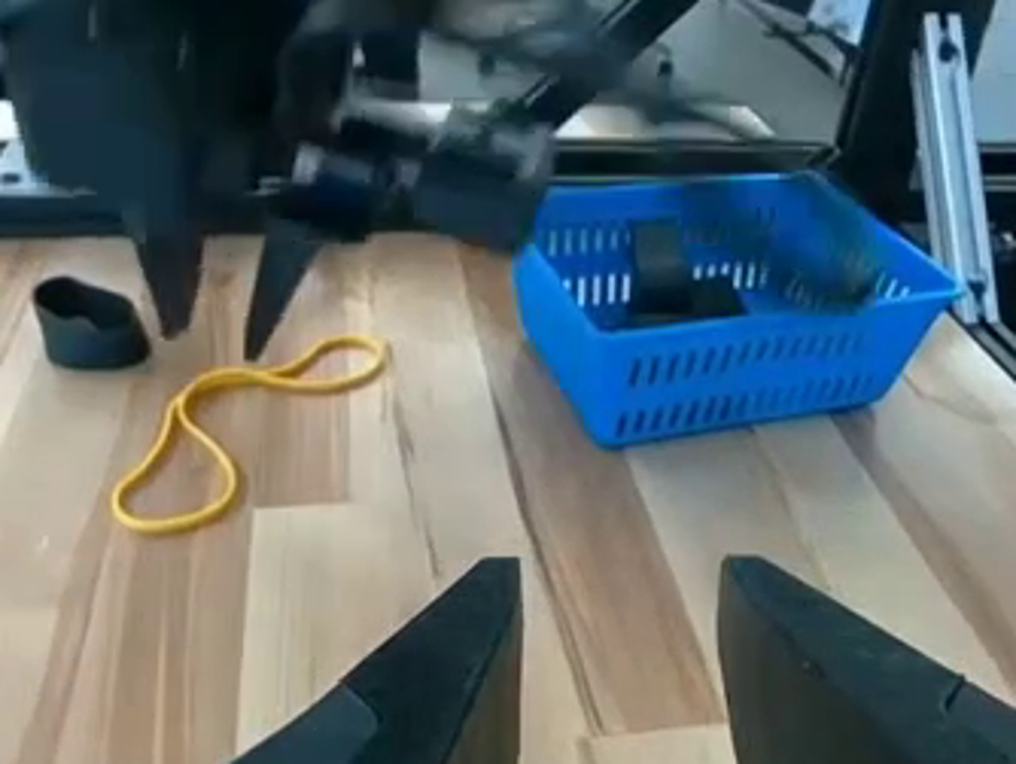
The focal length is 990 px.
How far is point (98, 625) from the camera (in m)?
0.28
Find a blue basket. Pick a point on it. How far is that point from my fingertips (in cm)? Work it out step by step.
Where the fingertips would meet: at (633, 607), depth ≈ 11.0 cm
Blue basket: at (707, 375), depth ≈ 35.1 cm
Ahead = object depth - fingertip depth = 35.1 - 11.0 = 24.1 cm
Right of the fingertips ≈ 4.9 cm
Down from the fingertips ≈ -4.0 cm
Straight-line distance = √(ahead² + right² + down²) = √(24.1² + 4.9² + (-4.0)²) = 24.9 cm
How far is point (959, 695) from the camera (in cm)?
7.3
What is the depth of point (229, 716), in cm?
26.2
